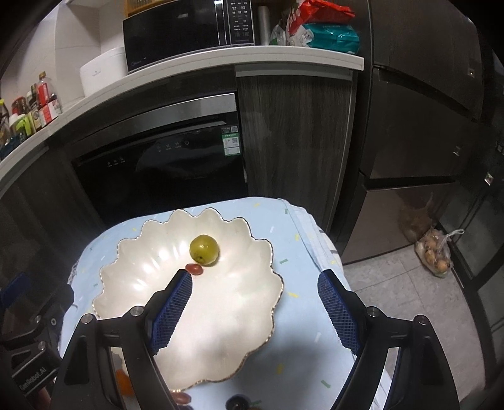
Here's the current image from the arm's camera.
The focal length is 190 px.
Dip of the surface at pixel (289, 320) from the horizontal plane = 0 degrees
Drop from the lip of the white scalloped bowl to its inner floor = 5.9 centimetres
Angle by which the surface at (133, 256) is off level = 55 degrees
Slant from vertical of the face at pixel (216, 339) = 77 degrees
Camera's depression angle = 41 degrees
